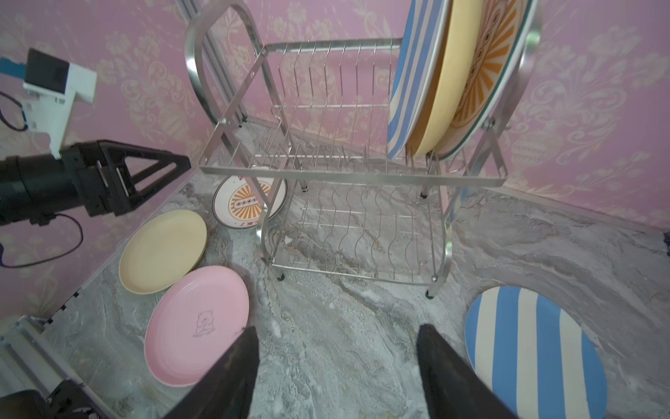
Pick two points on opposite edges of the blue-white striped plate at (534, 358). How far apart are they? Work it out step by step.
Actual size ~ 20.5 cm
Edges: (467, 352), (596, 352)
Apparent size = 596 - 467 = 129 px
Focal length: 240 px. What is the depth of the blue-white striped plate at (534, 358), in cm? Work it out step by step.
Distance from the camera = focal length * actual size / apparent size = 240 * 20.5 / 129 = 38.1 cm
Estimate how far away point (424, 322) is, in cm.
44.2
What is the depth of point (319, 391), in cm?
39.7
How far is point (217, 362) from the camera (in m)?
0.075
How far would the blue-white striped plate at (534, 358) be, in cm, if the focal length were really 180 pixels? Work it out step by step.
Distance from the camera = focal length * actual size / apparent size = 180 * 20.5 / 129 = 28.6 cm
